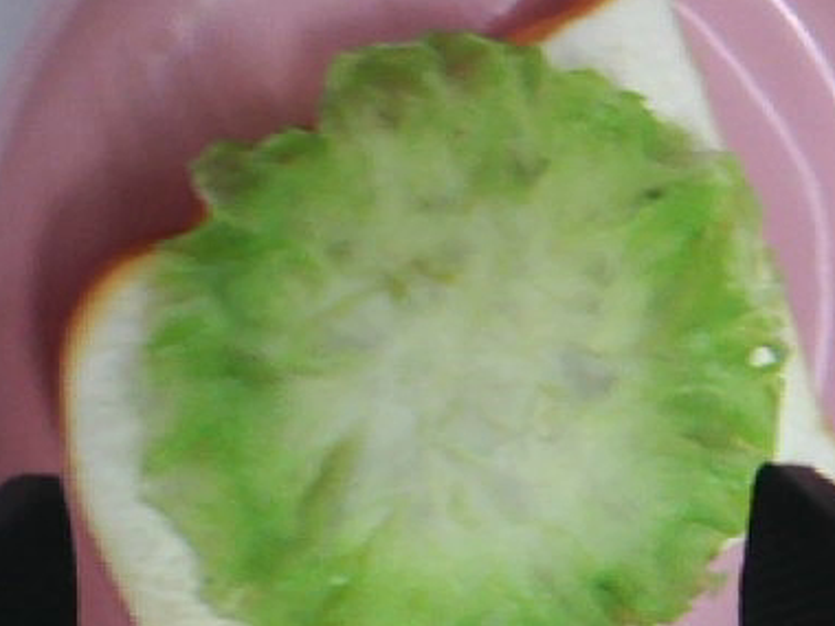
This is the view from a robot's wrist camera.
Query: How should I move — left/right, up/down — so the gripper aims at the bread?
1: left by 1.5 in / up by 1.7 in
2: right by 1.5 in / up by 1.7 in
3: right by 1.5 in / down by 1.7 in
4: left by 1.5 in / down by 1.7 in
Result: 2
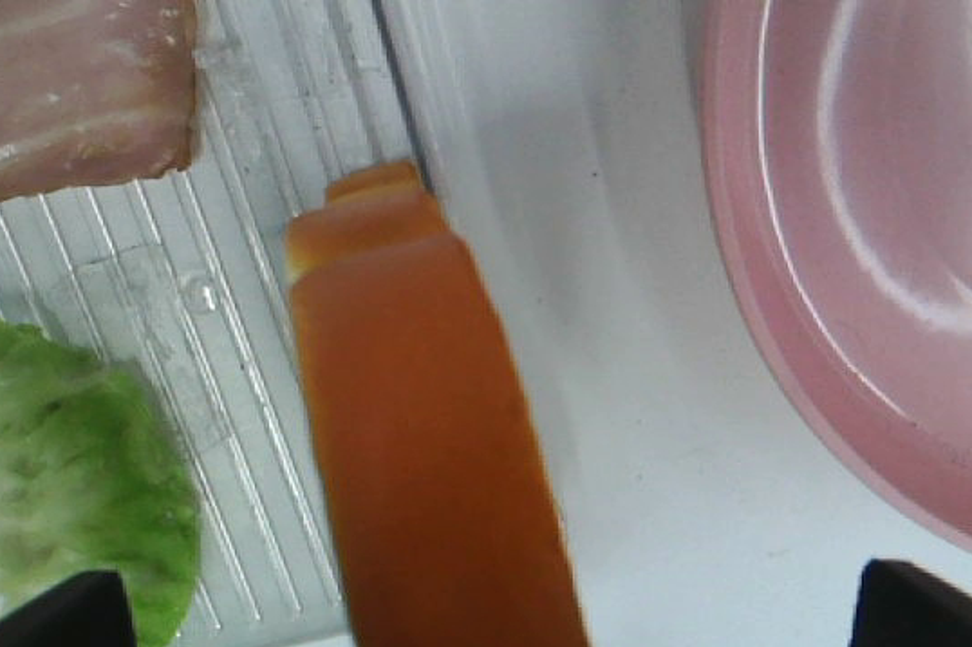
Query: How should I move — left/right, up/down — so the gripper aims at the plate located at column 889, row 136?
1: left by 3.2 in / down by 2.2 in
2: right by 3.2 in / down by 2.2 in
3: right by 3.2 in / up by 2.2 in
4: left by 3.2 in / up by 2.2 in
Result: 3
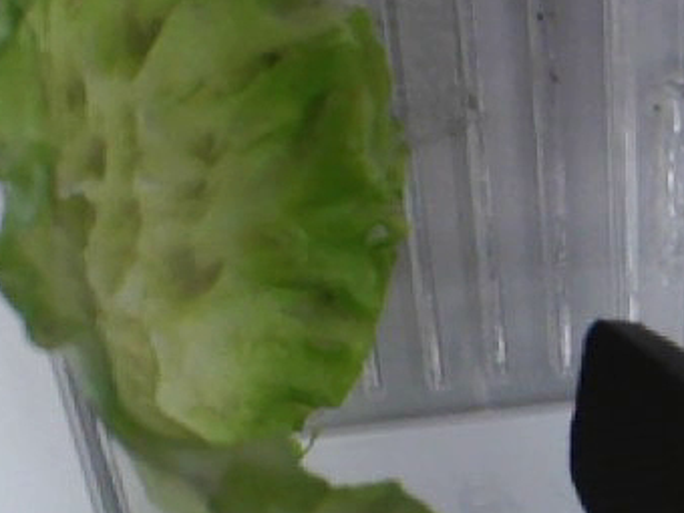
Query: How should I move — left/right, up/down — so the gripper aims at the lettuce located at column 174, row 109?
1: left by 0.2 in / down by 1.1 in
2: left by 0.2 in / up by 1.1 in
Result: 2
